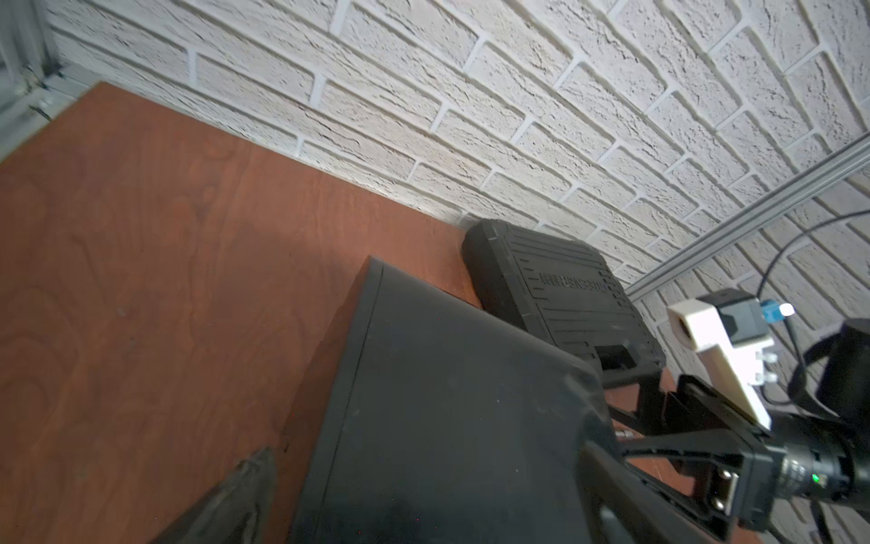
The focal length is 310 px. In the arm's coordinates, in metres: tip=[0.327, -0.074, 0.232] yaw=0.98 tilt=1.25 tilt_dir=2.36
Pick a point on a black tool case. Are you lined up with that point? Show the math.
Black tool case: at (545, 282)
Where the gripper would land, going straight down: (375, 481)
Gap right in the image ≈ 0.287 m
Gap up in the image ≈ 0.295 m
Image right, in the arm's axes = (cos(yaw), sin(yaw)) = (cos(0.98), sin(0.98)) = (0.557, 0.830)
Image up, in the arm's axes = (-sin(yaw), cos(yaw)) = (-0.830, 0.557)
Move = gap right * image right + gap up * image up = 0.287 * (0.557, 0.830) + 0.295 * (-0.830, 0.557) = (-0.085, 0.403) m
New position = tip + move = (0.327, -0.074) + (-0.085, 0.403) = (0.242, 0.329) m
Length of the move = sqrt((-0.085)^2 + 0.403^2) = 0.412 m
Lined up (within 0.02 m)? 0.412 >= 0.02, so no
